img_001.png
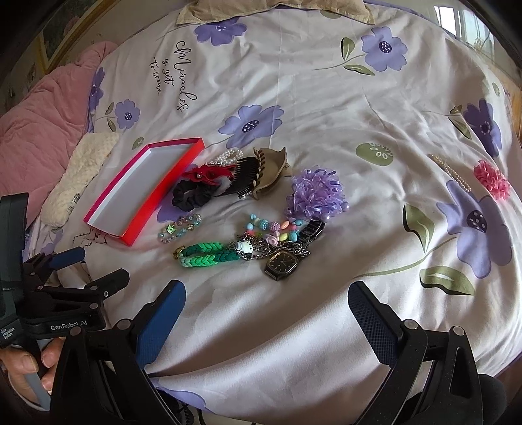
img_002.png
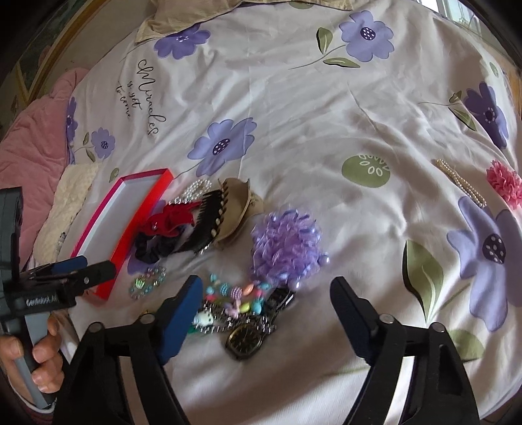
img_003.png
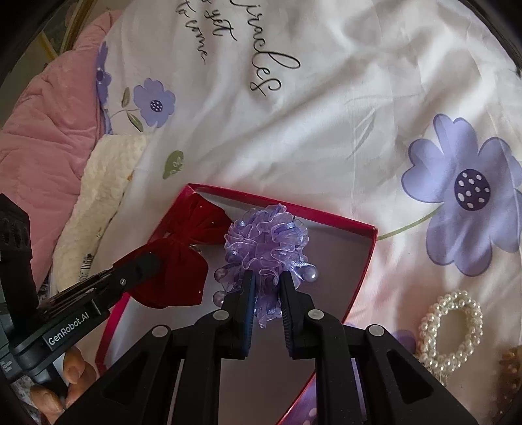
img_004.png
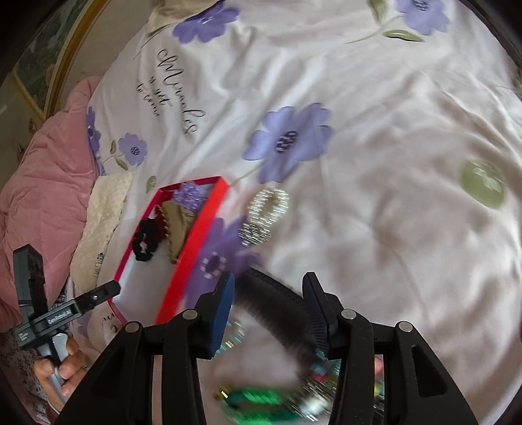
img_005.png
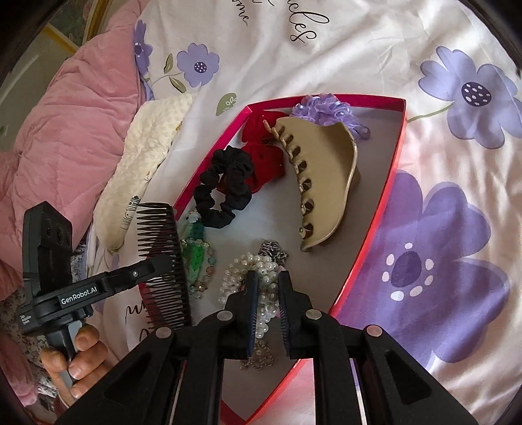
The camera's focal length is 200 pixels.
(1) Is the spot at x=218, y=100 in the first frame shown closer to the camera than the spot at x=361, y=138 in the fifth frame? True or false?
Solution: False.
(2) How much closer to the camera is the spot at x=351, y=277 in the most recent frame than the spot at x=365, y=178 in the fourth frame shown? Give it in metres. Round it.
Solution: 0.11 m.
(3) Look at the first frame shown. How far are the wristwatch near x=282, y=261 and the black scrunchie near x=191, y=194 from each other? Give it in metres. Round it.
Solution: 0.19 m.
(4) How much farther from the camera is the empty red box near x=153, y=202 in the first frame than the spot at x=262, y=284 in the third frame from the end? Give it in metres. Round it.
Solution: 0.21 m.
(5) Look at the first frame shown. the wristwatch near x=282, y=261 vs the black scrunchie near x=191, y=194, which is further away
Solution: The black scrunchie.
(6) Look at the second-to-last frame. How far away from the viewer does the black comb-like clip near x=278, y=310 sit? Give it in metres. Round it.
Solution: 0.17 m.
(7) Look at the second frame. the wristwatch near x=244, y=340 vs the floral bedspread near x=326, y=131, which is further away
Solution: The floral bedspread.
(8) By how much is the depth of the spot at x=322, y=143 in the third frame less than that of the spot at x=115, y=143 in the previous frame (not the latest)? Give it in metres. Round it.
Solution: 0.35 m.
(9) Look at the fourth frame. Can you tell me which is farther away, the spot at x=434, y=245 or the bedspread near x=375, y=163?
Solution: The bedspread near x=375, y=163.
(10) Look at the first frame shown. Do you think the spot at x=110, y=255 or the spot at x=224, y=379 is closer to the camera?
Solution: The spot at x=224, y=379.
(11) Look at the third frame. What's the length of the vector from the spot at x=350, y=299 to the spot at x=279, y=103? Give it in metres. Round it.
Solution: 0.23 m.
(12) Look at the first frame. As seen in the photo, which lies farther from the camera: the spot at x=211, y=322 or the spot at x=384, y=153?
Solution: The spot at x=384, y=153.
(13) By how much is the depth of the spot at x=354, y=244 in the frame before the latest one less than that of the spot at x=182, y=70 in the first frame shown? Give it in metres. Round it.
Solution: 0.28 m.
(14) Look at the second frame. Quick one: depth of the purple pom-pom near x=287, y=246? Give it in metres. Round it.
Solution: 0.18 m.
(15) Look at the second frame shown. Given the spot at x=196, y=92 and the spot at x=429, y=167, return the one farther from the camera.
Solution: The spot at x=196, y=92.
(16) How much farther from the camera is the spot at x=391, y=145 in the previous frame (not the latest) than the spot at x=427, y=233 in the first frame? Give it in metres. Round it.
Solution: 0.03 m.
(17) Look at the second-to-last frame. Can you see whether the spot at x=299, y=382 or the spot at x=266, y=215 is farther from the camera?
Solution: The spot at x=266, y=215.
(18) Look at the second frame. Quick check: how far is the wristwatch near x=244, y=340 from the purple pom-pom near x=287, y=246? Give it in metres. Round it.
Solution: 0.09 m.
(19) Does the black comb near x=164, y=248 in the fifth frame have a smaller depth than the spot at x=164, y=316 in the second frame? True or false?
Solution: False.
